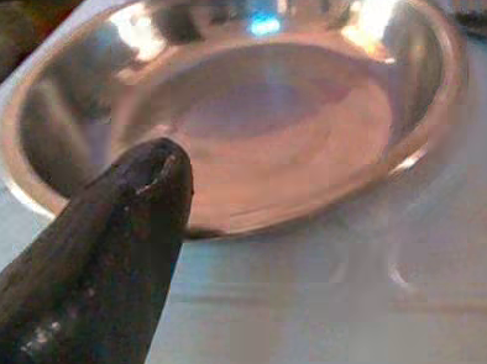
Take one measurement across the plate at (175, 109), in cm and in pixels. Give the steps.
True size ~ 13.9 cm
Opposite edges: (0, 132), (462, 74)
Size in the image = sqrt((462 - 0)**2 + (132 - 74)**2) = 466 px
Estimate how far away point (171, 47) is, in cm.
21.2
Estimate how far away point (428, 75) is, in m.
0.171
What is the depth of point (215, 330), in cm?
12.5
